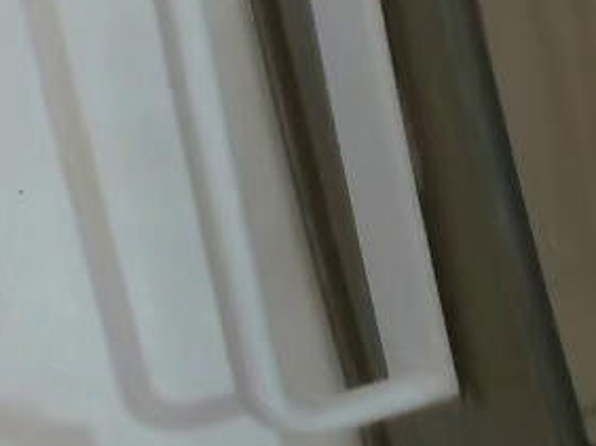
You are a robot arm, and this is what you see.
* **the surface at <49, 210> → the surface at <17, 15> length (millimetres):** 37
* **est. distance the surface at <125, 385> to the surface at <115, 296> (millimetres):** 17
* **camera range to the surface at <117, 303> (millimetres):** 246
